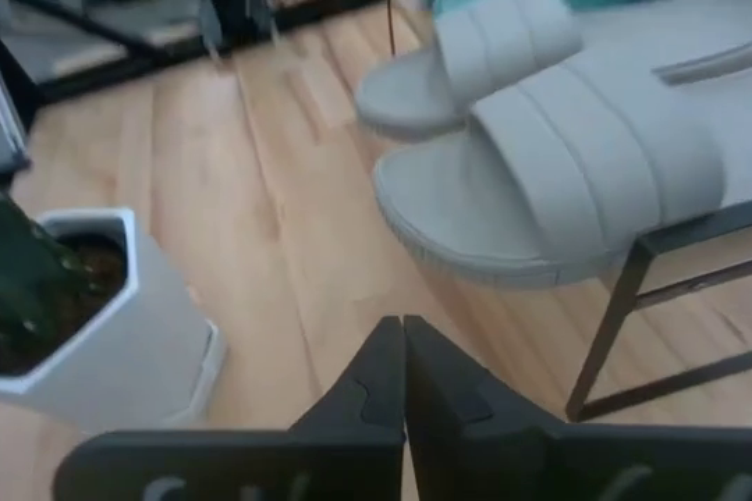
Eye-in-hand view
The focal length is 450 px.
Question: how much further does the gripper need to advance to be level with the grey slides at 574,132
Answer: 94mm

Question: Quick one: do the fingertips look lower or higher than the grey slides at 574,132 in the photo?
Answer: Lower

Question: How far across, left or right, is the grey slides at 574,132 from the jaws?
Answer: Right 77mm

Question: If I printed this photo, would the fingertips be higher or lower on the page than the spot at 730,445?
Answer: Higher

